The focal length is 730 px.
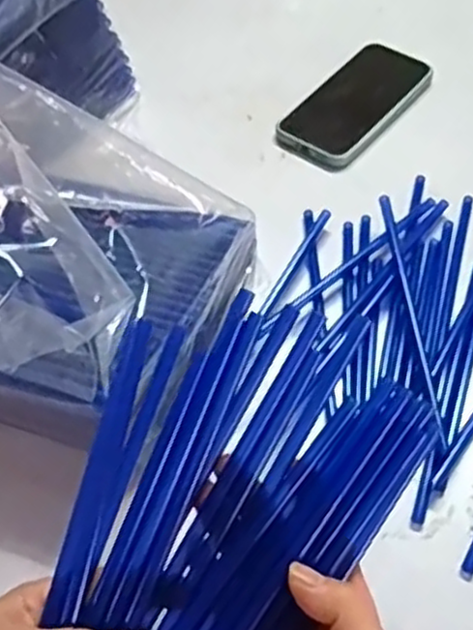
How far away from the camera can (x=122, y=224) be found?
18.77 inches

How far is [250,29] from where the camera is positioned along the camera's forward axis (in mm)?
793

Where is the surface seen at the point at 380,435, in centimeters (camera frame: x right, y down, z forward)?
(7.0, 5.8, 34.9)

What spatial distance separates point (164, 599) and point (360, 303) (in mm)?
279

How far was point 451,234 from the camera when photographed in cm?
58.2

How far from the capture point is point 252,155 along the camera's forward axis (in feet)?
2.19

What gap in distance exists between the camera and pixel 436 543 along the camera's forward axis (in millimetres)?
445

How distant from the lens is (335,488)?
341mm

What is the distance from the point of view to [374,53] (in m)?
0.71

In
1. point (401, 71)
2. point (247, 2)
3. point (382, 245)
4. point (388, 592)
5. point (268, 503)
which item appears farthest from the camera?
point (247, 2)

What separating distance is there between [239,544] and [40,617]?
9.4cm

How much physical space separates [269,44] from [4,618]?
0.63m

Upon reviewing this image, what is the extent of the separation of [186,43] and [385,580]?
1.890 ft

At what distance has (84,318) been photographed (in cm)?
42.2

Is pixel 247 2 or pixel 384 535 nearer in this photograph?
pixel 384 535

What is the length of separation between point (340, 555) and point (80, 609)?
0.395 ft

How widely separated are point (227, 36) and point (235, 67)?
0.05 meters

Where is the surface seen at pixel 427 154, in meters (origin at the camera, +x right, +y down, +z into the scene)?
(0.167, -0.141, 0.639)

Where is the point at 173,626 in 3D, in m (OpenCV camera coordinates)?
(-0.028, 0.140, 0.327)

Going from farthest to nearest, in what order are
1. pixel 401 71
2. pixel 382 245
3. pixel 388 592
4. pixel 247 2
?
pixel 247 2 > pixel 401 71 > pixel 382 245 > pixel 388 592

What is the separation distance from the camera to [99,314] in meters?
0.42

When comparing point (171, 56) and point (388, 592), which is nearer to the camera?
point (388, 592)

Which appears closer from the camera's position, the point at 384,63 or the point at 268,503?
the point at 268,503
